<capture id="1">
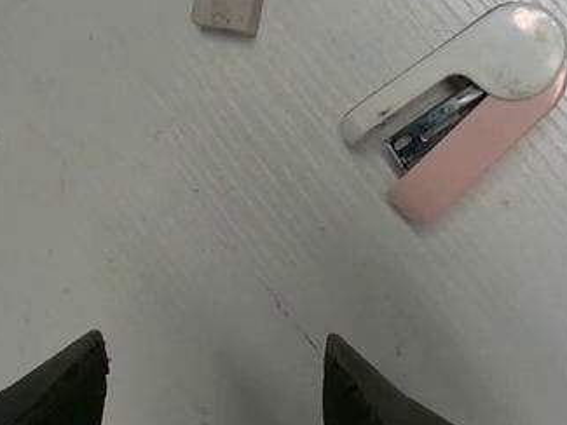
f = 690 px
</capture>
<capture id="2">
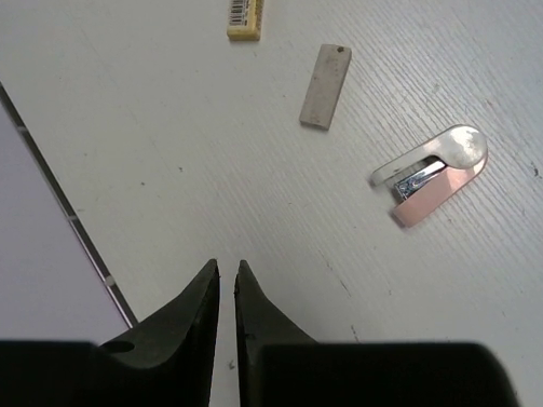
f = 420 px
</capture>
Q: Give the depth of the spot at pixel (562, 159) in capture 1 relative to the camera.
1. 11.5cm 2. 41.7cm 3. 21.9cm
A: 3
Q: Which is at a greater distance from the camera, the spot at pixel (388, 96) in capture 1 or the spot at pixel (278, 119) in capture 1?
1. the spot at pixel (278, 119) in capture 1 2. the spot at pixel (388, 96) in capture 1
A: 1
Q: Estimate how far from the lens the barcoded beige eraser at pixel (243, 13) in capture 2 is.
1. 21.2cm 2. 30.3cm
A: 2
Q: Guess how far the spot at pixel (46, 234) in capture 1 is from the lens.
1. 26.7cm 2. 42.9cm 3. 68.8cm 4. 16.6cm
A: 1
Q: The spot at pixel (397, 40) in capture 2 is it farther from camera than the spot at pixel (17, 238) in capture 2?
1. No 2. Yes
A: 1
